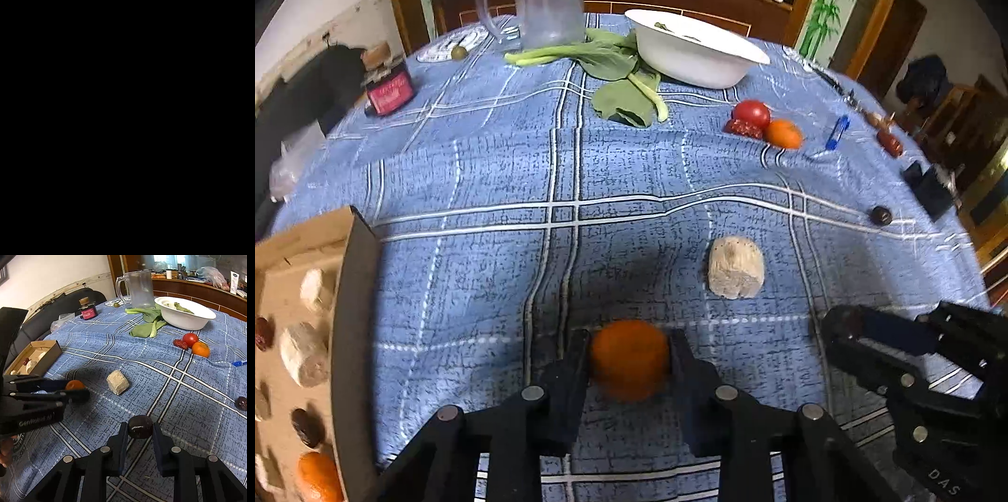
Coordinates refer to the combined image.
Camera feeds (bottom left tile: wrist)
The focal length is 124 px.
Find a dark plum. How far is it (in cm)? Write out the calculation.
Pixel: (140, 426)
Edges: (140, 414), (140, 439)
Size in the image = 439 - 414 = 25 px
Physical size: about 2.4 cm
Distance = focal length * physical size / size in the image = 124 * 2.4 / 25 = 11.9 cm
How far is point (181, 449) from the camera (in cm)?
7.7
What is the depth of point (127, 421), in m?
0.146
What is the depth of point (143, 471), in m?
0.111
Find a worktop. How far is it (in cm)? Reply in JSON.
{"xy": [191, 383], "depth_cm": 16.1}
